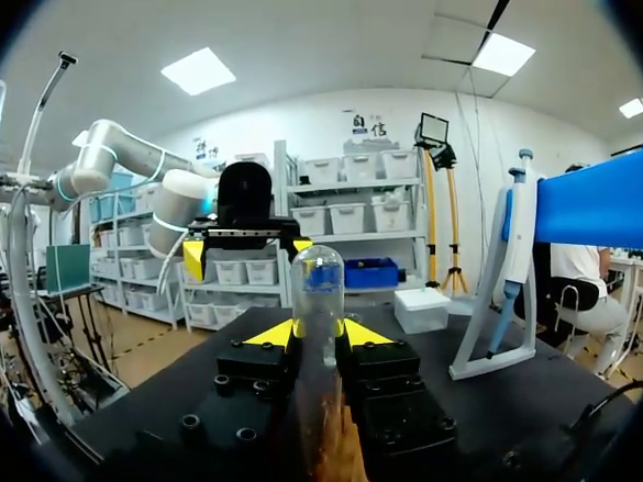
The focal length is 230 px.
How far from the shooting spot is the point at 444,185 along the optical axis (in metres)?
2.116

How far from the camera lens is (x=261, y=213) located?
283 millimetres

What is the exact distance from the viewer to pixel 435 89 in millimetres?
2105

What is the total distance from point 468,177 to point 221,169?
112.73 inches

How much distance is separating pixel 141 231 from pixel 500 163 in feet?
15.090

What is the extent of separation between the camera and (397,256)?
2.265 metres

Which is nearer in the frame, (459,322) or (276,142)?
(459,322)

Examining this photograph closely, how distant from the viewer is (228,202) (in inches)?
10.34

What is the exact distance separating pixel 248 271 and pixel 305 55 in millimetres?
2112

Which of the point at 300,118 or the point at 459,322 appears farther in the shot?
the point at 300,118

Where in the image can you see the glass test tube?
(319, 300)

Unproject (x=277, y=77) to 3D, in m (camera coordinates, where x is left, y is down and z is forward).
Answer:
(0.462, -1.727, 1.976)

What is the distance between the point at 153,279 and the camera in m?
2.284

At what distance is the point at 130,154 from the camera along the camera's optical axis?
0.442 m

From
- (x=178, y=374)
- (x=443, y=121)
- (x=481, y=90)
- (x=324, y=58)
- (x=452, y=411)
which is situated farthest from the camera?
(x=481, y=90)

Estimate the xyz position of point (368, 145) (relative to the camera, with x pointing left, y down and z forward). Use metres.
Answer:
(-0.498, -1.005, 2.266)

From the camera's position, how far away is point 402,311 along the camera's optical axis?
1.543 ft

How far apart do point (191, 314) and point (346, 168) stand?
208.0 cm
